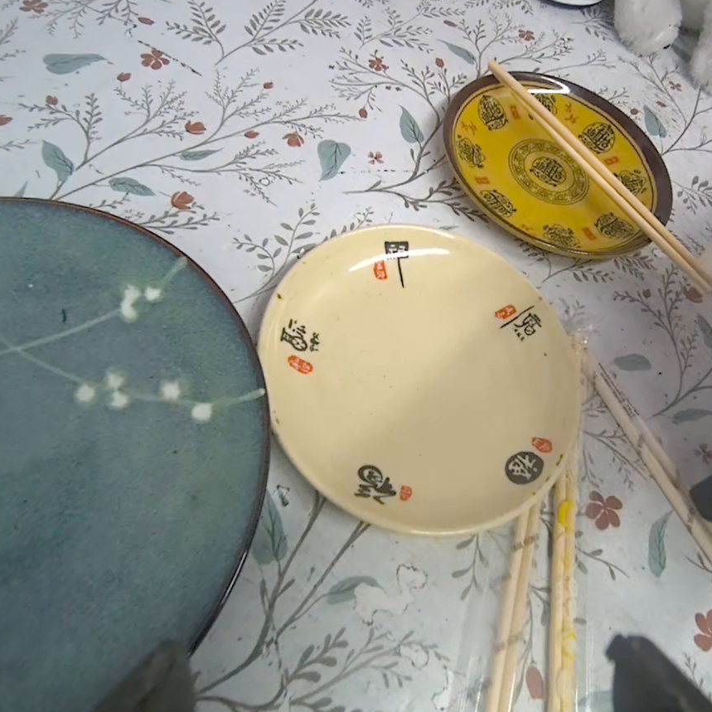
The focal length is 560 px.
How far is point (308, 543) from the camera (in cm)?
22.0
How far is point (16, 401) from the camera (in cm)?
21.6
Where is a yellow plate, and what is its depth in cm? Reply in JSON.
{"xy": [414, 347], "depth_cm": 26.9}
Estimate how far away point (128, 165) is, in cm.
29.5
